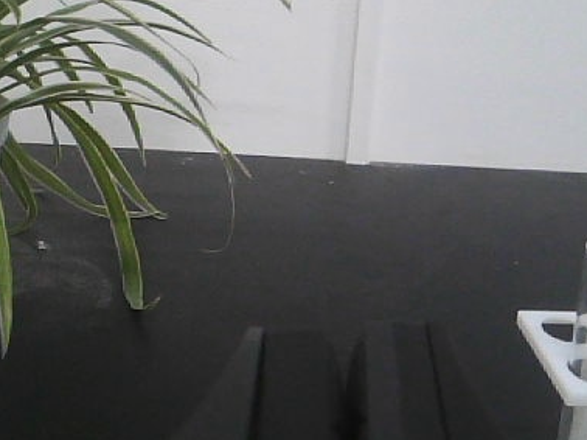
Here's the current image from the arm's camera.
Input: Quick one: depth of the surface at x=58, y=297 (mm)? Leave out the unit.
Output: 560
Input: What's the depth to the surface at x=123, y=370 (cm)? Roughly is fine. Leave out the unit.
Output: 48
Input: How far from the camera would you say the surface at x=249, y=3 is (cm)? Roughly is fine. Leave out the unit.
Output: 85
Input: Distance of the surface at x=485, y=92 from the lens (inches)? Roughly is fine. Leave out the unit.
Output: 35
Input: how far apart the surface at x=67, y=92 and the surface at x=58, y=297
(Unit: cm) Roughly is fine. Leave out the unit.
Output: 15
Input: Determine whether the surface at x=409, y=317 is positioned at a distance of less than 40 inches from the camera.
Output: yes
